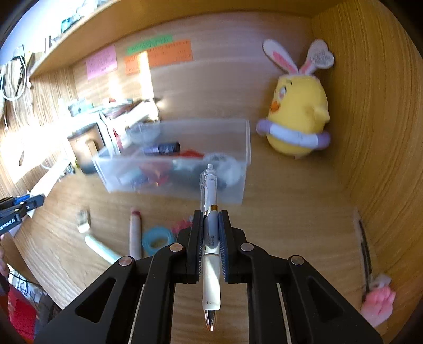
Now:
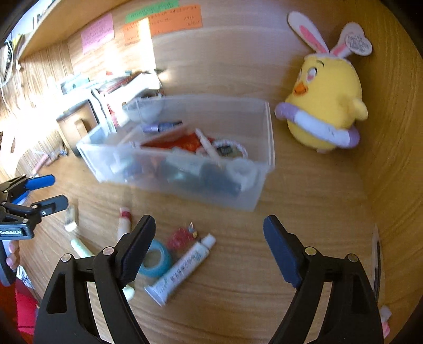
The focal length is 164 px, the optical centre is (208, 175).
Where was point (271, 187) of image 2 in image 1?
[255, 187]
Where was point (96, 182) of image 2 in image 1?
[105, 192]
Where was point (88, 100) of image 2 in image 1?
[96, 123]
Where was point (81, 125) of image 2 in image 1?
[92, 144]
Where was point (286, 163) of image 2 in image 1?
[267, 169]
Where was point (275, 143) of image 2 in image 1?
[258, 155]
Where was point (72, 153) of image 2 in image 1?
[79, 171]
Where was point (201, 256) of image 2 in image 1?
hidden
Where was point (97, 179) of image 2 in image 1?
[107, 190]
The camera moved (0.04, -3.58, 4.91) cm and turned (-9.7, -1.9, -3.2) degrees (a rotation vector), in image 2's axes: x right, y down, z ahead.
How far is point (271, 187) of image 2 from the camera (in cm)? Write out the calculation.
Same point in image 1: (255, 187)
Lens distortion: small
Corrected for the turn = (255, 187) rotated by (9.7, 1.9, 3.2) degrees = (261, 162)
Shift in y = 162 − 187 = -25 px
Pixels from centre = 162 − 175 = -13 px
Depth = (focal length × move down − pixels from centre × move ahead) / shift = (164 × (-3.58) − (-13) × 4.91) / (-25) = (-587.12 − (-63.83)) / (-25) = -523.29 / (-25) = 20.9 cm
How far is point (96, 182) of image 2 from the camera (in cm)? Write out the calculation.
Same point in image 1: (105, 192)
Lens distortion: too large to triangulate
Estimated depth ≈ 23.7 cm
